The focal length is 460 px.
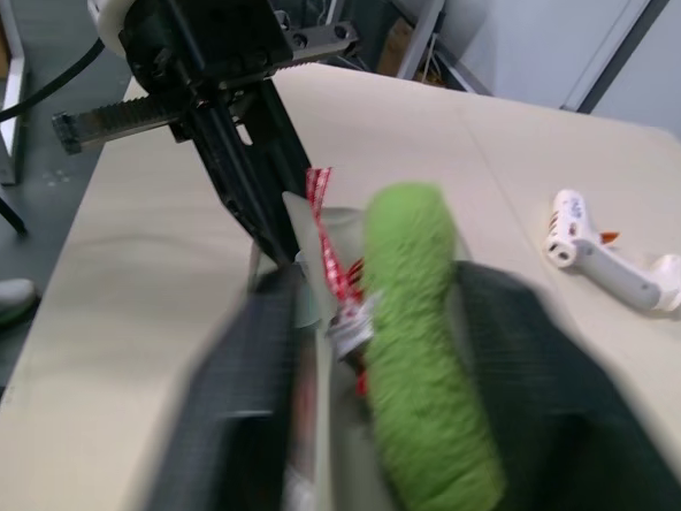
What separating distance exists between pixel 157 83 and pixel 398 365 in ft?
0.422

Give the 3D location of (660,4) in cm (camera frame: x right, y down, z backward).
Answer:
(66.3, -52.1, -94.8)

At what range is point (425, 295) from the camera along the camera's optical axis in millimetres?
87

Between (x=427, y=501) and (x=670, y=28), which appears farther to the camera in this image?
(x=670, y=28)

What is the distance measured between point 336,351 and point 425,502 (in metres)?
0.030

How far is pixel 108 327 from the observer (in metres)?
0.265

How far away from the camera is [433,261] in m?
0.091

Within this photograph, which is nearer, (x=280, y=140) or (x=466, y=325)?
(x=466, y=325)

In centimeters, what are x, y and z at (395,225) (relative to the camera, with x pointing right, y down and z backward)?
(1.1, -0.6, -9.6)

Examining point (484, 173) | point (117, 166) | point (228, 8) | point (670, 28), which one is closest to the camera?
point (228, 8)

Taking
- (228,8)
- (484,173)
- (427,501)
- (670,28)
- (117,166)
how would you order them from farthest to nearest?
(670,28) → (484,173) → (117,166) → (228,8) → (427,501)

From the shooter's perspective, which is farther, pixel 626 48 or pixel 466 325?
pixel 626 48

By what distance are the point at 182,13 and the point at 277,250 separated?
0.078 metres

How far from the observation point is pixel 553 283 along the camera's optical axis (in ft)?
1.284

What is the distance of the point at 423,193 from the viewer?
10.1cm

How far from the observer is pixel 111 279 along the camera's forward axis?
28.9 centimetres

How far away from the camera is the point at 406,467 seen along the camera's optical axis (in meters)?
0.076

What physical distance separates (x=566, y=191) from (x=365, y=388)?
1.466 feet

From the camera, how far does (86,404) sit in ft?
0.760

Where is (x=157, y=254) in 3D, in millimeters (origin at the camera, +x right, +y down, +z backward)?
(-126, -1, -310)

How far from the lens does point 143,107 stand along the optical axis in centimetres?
14.9

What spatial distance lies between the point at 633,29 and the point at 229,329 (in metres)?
1.242

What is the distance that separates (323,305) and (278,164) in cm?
7.6
